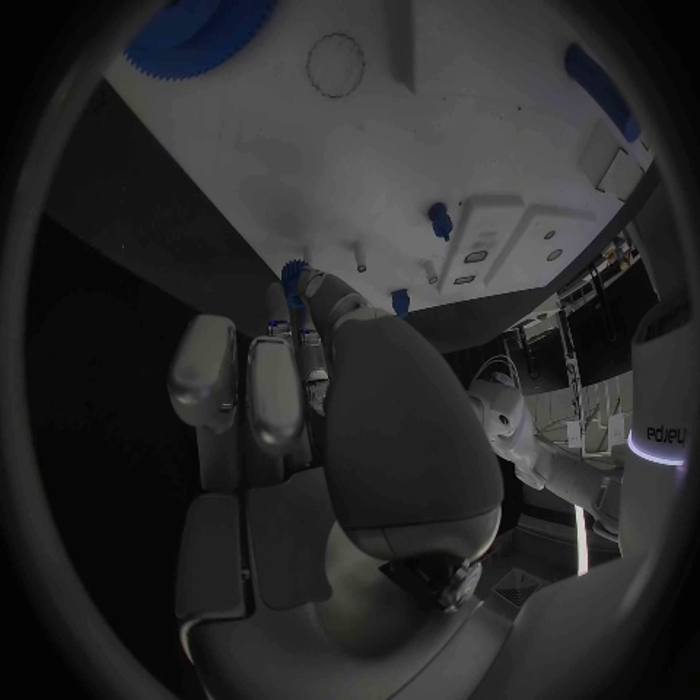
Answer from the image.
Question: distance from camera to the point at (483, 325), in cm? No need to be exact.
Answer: 39 centimetres

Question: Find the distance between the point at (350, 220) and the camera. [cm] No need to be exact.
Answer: 12 centimetres

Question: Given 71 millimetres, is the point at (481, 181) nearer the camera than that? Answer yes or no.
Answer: no

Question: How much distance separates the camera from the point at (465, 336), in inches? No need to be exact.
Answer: 17 inches

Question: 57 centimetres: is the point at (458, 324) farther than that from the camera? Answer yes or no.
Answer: no

